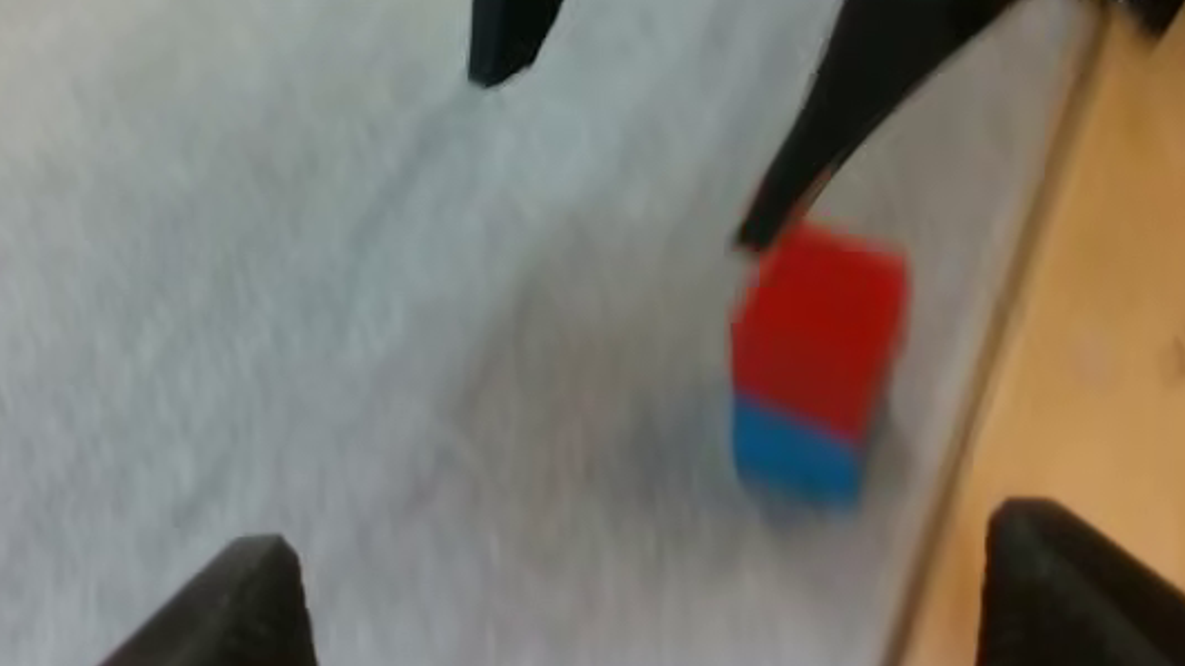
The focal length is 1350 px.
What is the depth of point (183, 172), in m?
0.516
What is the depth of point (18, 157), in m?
0.528
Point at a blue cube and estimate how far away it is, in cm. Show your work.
Pixel: (798, 451)
Opposite edges: (734, 435), (858, 487)
Span in the image = sqrt((858 - 734)**2 + (487 - 435)**2) = 134 px
True span ~ 3.8 cm
Depth = focal length * true span / span in the image = 1350 * 3.8 / 134 = 38.3 cm
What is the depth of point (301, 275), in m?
0.482
